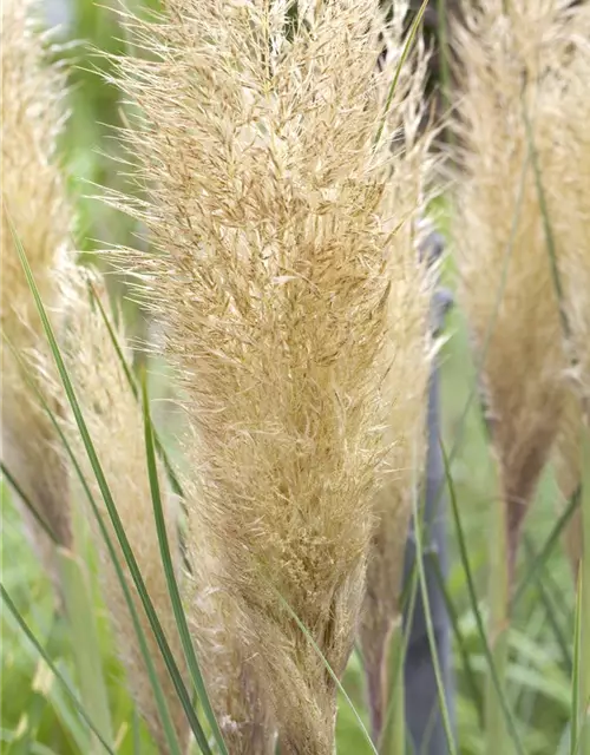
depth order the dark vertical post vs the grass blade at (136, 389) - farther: The dark vertical post.
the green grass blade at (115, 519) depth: 73 cm.
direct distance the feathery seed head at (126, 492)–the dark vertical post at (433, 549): 28 cm.
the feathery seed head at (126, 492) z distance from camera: 85 cm.
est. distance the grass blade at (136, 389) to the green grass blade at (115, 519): 17 cm.
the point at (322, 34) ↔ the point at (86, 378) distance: 30 cm.
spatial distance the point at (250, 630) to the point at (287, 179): 23 cm.
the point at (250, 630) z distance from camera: 72 cm.
